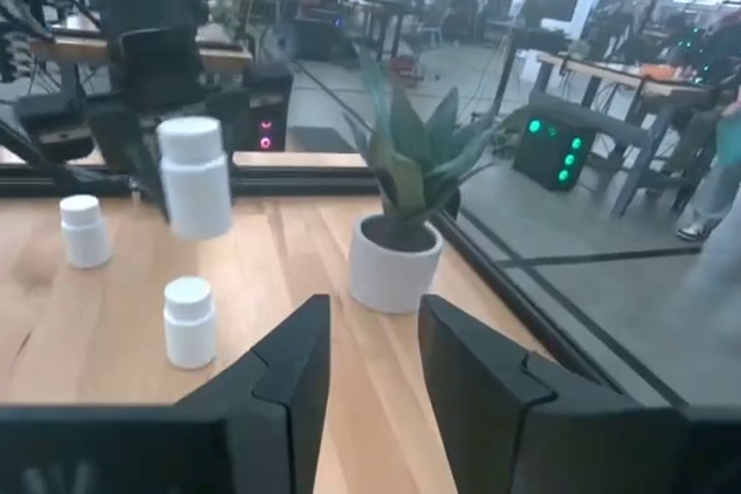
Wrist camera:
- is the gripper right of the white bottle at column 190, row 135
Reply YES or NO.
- YES.
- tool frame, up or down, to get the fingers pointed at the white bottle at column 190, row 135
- Up.
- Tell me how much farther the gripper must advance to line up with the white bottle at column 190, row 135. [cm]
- 16.1 centimeters.
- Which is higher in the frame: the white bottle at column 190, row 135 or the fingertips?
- The white bottle at column 190, row 135.
